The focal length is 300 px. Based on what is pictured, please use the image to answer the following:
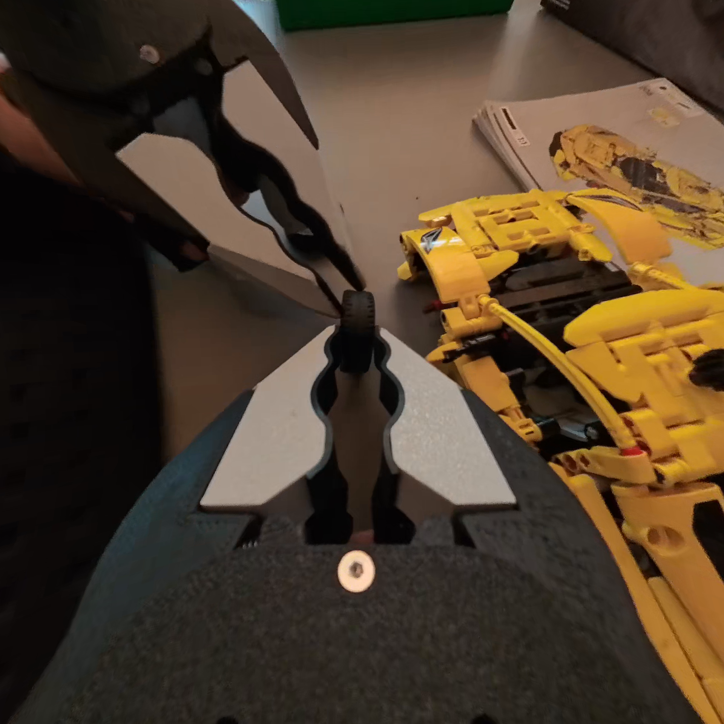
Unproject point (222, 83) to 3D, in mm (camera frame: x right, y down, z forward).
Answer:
(-57, -113, 123)

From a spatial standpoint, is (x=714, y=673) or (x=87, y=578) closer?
(x=714, y=673)

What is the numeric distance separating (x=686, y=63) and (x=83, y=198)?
0.511 meters

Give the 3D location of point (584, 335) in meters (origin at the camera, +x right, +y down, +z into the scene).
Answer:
(0.078, -0.009, 0.107)

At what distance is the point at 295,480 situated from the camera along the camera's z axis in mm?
68

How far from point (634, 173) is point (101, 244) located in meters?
0.384

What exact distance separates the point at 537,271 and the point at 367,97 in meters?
0.258

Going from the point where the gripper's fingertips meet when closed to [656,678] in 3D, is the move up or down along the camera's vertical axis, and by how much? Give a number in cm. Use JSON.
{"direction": "down", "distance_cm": 5.9}

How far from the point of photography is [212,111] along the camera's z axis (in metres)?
0.132

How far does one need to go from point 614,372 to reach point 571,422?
0.039 metres

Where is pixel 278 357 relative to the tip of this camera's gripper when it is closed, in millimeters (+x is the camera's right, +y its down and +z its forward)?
(-48, 12, 27)

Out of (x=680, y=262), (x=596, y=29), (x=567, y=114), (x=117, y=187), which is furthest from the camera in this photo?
(x=596, y=29)

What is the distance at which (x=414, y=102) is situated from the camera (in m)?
0.282

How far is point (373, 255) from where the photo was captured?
210 millimetres

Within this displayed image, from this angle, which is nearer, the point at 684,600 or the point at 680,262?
the point at 684,600

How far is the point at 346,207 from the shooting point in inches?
9.01

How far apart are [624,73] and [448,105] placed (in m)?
0.185

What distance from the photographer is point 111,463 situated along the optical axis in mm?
139

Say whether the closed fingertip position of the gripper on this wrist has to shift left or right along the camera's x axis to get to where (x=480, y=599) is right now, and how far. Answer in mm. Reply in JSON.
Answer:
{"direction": "right", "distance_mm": 19}

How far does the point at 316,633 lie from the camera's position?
0.043m

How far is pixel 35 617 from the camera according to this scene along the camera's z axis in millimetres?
112

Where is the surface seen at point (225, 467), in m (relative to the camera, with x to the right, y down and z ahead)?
(-0.032, 0.025, 0.071)

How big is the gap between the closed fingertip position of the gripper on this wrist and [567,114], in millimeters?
292

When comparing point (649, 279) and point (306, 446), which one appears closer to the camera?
point (306, 446)

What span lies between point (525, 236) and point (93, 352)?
236 mm

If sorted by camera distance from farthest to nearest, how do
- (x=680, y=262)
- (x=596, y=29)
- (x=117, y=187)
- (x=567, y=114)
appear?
(x=596, y=29) > (x=567, y=114) > (x=680, y=262) > (x=117, y=187)

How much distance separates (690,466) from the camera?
9.0 centimetres
